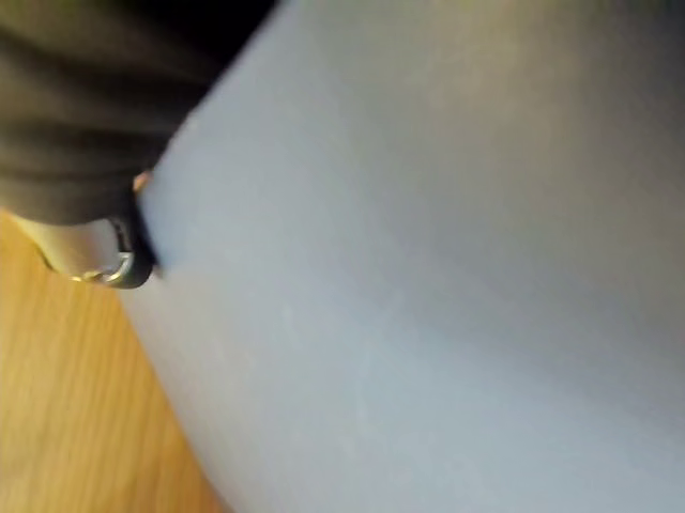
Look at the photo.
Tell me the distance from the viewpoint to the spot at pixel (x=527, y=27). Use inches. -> 1.2 in
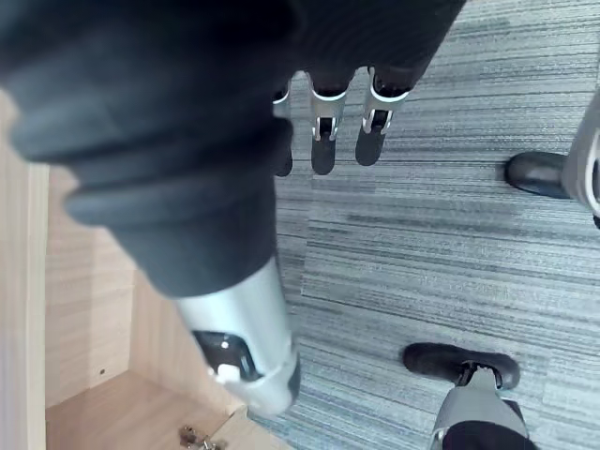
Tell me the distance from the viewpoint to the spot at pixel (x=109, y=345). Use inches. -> 29.0 in
